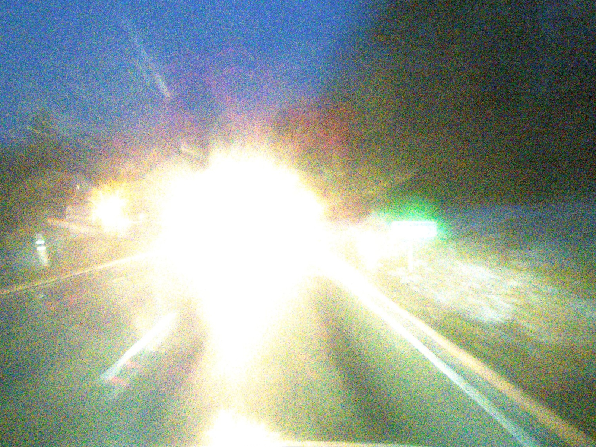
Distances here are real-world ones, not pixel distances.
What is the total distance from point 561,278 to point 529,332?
1.35m

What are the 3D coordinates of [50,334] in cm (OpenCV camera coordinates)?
(-324, 138, 783)

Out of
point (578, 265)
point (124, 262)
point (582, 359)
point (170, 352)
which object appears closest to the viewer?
point (582, 359)

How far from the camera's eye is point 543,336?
24.3 ft

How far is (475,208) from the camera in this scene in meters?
17.8

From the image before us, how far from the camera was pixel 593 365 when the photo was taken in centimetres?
620

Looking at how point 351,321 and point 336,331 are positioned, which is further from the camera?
point 351,321

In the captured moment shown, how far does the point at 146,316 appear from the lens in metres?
9.38

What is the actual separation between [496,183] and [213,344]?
13.1 m

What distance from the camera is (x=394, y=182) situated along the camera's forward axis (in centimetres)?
1562

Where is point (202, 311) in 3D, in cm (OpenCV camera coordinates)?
(-156, 136, 979)

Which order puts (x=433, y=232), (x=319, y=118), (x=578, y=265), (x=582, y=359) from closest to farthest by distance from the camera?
(x=582, y=359), (x=578, y=265), (x=433, y=232), (x=319, y=118)

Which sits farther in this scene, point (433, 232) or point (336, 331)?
point (433, 232)

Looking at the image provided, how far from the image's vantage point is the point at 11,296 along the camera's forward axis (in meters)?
11.6

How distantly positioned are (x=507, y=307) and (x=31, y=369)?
6.57 meters

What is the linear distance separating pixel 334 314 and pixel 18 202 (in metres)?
70.6

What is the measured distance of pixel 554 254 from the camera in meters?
9.65

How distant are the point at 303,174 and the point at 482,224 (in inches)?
2055

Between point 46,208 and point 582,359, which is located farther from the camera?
point 46,208

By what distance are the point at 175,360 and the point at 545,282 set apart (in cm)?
565

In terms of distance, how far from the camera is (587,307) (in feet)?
24.6

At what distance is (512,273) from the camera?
10359 mm

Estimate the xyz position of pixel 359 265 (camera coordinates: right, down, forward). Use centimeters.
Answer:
(183, 119, 1789)
